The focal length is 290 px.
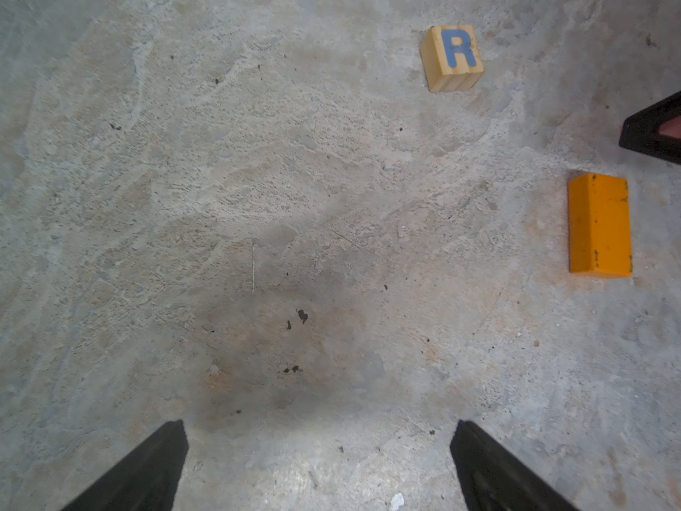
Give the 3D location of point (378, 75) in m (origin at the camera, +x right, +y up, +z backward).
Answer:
(0.022, 0.105, -0.187)

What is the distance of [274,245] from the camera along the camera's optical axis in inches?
6.09

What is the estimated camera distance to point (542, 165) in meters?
0.202

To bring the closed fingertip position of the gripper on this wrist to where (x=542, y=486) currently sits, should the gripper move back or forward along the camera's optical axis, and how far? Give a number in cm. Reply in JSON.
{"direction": "back", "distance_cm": 2.4}

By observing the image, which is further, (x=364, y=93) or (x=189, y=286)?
(x=364, y=93)

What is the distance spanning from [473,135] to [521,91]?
0.050 m

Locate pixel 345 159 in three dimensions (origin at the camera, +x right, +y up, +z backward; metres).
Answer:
(0.002, 0.052, -0.172)

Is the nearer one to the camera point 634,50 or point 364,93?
point 364,93

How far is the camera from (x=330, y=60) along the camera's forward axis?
0.181 meters

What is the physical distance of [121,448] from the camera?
4.84 inches

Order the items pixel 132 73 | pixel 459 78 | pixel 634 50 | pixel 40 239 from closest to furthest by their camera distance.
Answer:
pixel 40 239 → pixel 132 73 → pixel 459 78 → pixel 634 50

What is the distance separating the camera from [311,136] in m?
0.170

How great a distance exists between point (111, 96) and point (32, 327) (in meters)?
0.116

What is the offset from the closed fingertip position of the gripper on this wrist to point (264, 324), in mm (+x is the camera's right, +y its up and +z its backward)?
(-33, 22, -56)

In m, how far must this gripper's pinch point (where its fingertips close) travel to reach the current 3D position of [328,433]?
0.062

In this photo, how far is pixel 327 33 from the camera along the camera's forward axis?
7.24 inches

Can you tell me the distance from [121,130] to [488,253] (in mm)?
218

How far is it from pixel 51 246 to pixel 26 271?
0.015m

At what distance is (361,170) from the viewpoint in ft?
0.570

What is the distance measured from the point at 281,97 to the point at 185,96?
0.175 feet

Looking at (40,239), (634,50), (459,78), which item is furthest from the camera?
(634,50)

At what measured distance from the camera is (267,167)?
0.529 ft

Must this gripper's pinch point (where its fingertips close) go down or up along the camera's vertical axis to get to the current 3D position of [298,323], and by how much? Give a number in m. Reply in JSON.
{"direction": "up", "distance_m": 0.021}

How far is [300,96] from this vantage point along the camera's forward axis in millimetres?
173

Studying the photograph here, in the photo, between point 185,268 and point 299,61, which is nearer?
point 185,268

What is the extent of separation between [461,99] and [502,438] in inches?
7.66

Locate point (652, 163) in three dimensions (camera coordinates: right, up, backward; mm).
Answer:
(218, 60, -223)
